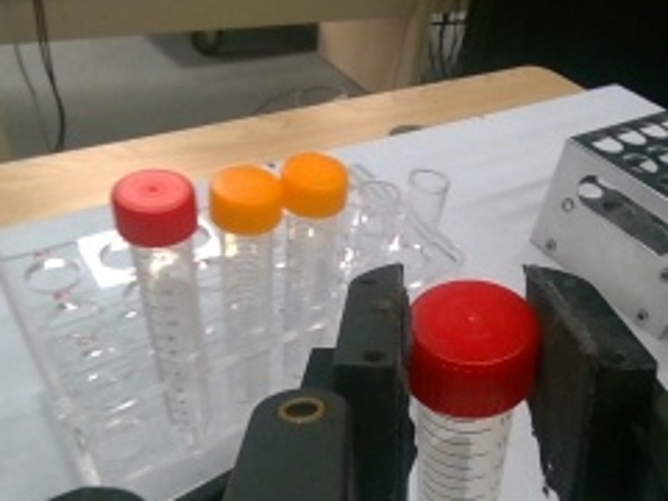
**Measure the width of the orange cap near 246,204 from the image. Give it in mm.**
20

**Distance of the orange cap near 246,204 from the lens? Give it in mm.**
168

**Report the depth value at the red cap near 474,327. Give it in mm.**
101

